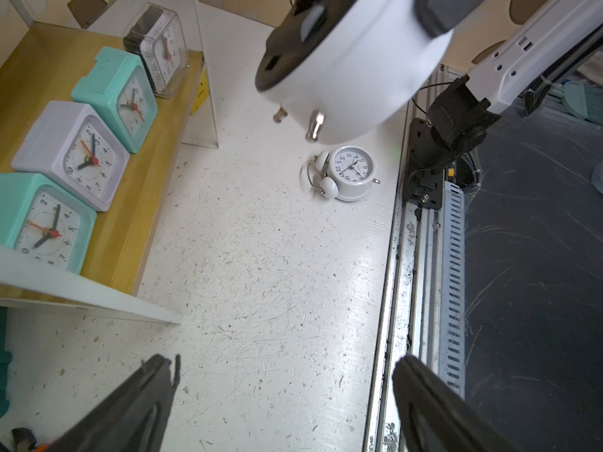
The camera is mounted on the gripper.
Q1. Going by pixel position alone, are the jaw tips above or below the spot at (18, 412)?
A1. above

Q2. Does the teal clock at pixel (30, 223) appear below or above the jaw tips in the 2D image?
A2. above

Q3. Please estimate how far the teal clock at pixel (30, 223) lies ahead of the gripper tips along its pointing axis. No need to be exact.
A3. 8 cm

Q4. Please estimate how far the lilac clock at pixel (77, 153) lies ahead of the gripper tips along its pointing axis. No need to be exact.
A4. 13 cm

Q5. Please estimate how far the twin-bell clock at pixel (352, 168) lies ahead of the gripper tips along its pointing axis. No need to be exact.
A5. 36 cm

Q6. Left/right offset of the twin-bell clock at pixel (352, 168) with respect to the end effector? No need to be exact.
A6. 12 cm to the right

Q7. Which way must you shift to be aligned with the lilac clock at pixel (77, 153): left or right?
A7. left

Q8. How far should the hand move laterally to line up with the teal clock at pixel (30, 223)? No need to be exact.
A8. 16 cm to the left

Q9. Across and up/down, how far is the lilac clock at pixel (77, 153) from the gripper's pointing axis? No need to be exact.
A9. 15 cm to the left, 5 cm up

